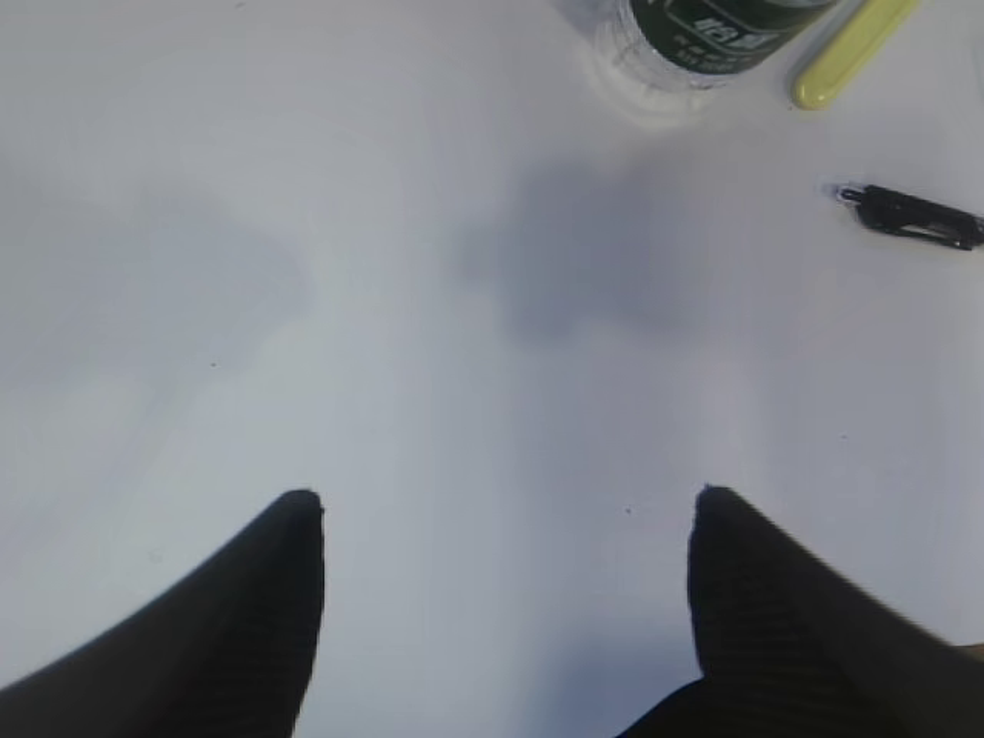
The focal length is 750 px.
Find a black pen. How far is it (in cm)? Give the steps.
Location: (886, 211)
Endpoints: (904, 236), (915, 197)
Size in the image = √((915 - 904)² + (236 - 197)²) = 41 px
Actual size ≈ 1.5 cm
Depth = focal length × actual size / size in the image = 750 × 1.5 / 41 = 27.4 cm
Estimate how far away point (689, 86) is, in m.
0.27
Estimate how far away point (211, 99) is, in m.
0.26
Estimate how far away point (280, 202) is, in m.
0.27
